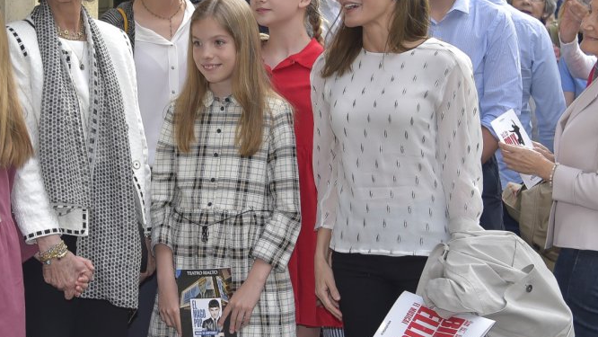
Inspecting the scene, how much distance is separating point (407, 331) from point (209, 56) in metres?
1.17

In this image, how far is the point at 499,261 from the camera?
12.8ft

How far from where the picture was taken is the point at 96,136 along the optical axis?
4.03 metres

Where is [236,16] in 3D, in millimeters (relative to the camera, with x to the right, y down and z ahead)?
(-221, -536, 4168)

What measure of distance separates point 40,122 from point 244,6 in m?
0.85

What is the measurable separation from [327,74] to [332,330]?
114 cm

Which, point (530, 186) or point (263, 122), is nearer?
point (263, 122)

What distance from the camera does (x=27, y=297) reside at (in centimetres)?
397

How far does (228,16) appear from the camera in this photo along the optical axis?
4.16m

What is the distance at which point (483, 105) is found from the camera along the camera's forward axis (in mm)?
4864

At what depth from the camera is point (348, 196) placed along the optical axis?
4.12m

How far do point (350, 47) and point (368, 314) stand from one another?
3.11ft

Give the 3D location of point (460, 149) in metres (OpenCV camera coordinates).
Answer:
(0.54, -0.06, 3.99)

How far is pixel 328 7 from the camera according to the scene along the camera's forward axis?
646cm

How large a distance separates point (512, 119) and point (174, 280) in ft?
4.92

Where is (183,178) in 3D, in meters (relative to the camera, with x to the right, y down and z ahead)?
(-0.41, 0.03, 4.17)

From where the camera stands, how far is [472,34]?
16.2ft

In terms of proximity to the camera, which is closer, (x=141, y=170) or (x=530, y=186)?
(x=141, y=170)

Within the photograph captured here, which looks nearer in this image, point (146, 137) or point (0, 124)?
point (0, 124)

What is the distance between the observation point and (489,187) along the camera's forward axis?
494cm

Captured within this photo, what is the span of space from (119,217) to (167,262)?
24 centimetres
